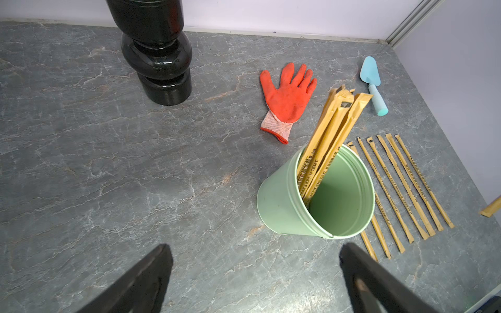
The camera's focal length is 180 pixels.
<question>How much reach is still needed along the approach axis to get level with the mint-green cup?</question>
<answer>It's 10.3 cm.</answer>
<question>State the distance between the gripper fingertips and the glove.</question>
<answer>About 37.5 cm from the glove.</answer>
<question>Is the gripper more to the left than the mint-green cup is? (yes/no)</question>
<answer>yes</answer>
